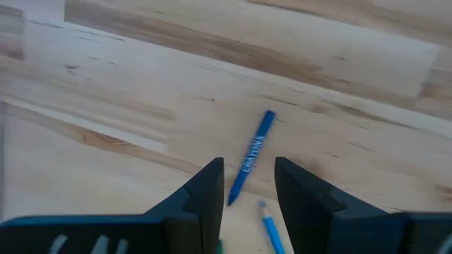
the blue pen @ (248,162) axial distance ahead of gripper - 0.07 m
